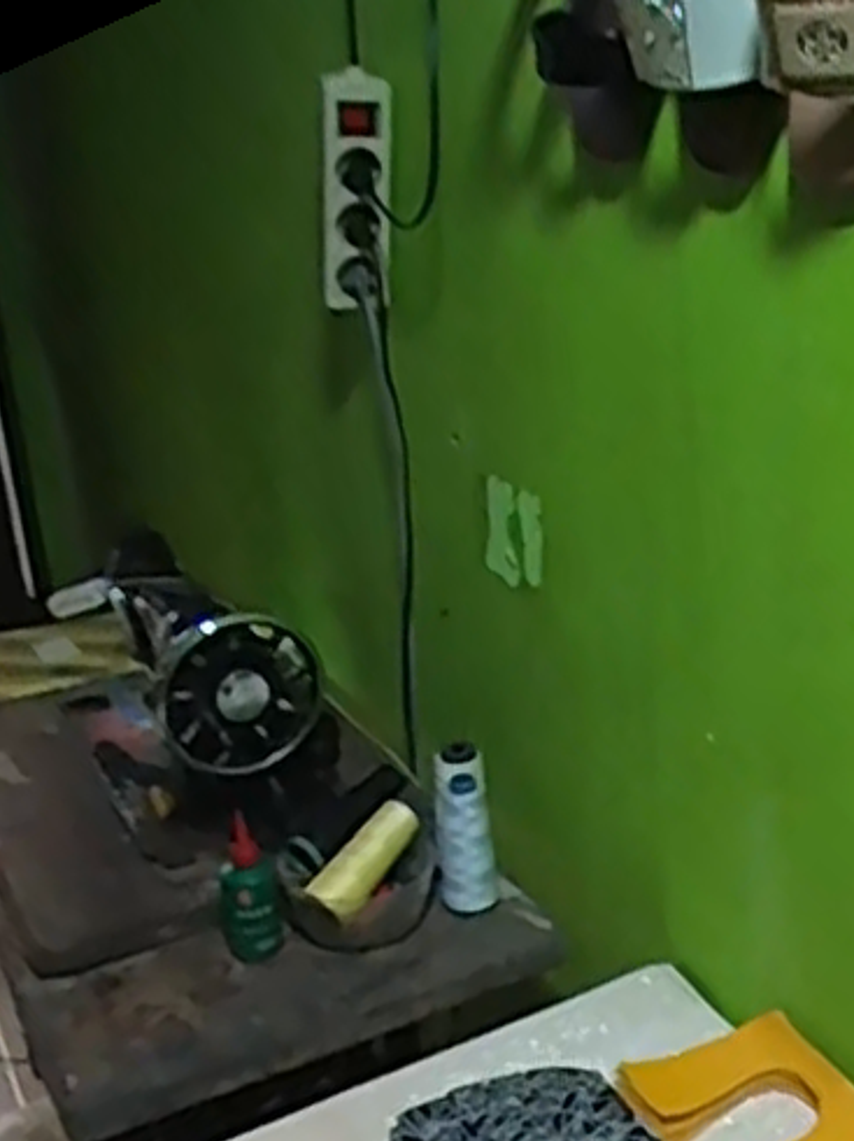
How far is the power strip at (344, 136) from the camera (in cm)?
105.8
